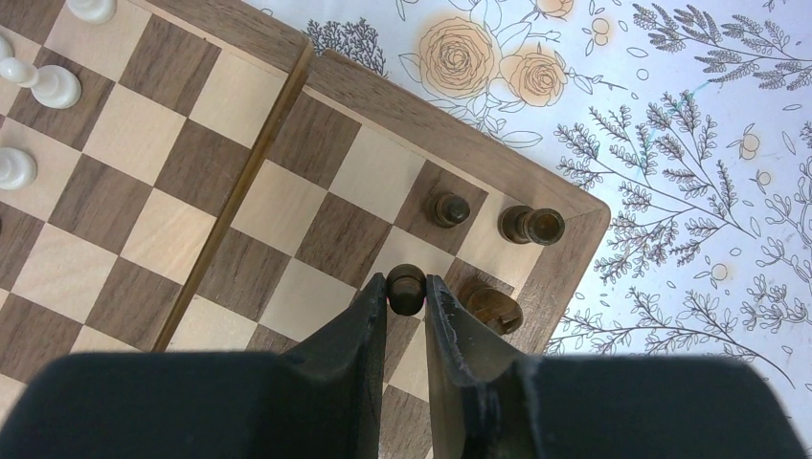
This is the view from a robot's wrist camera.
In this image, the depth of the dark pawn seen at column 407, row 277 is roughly 14.1 cm.
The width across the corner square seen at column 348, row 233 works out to 3.0 cm.
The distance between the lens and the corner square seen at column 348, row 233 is 17.1 cm.
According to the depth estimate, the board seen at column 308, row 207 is 16.9 cm from the camera.
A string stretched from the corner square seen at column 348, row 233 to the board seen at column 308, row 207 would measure 1.9 cm.
